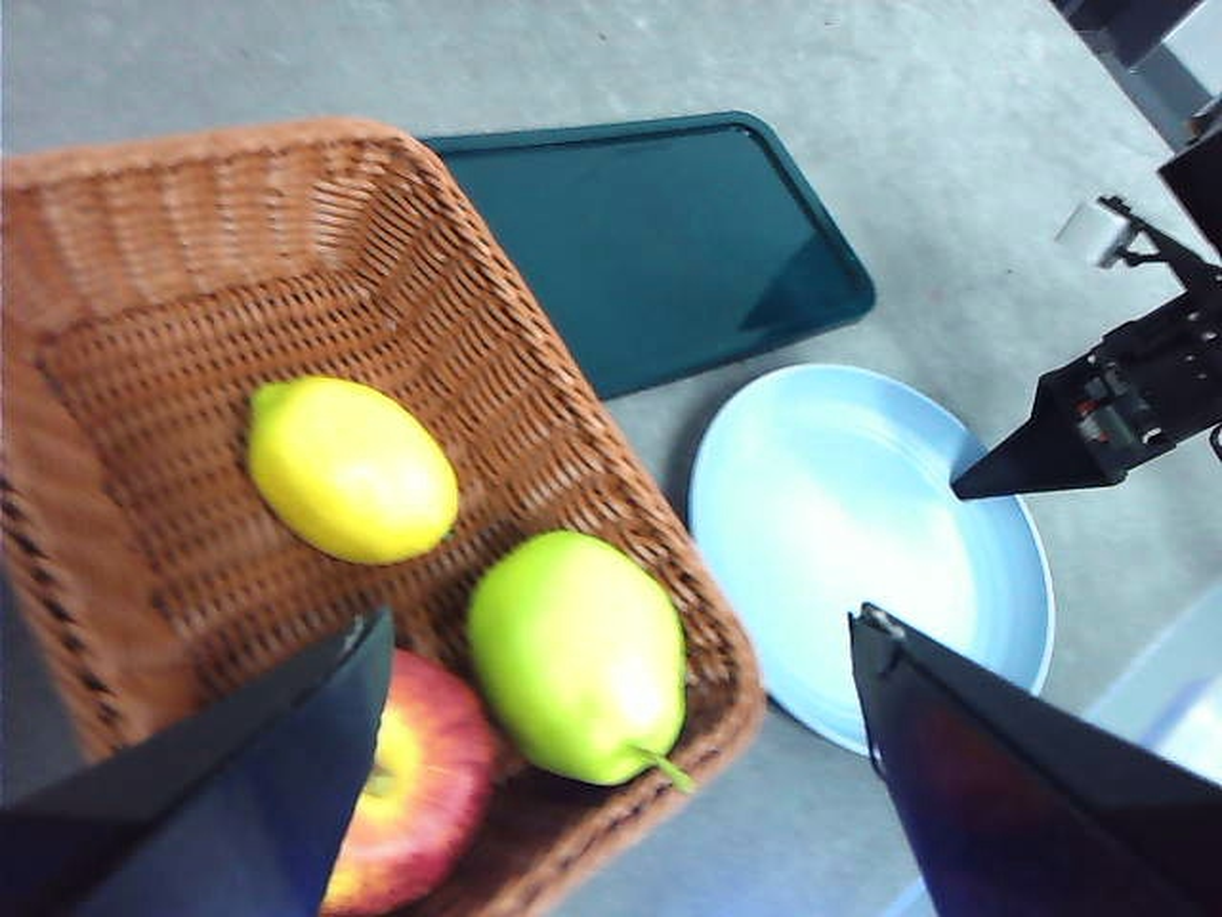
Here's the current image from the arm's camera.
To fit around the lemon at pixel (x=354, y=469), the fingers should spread 5.7 centimeters.
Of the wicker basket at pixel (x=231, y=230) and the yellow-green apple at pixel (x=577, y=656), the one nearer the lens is the yellow-green apple.
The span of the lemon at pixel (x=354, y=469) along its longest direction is 8.3 centimeters.
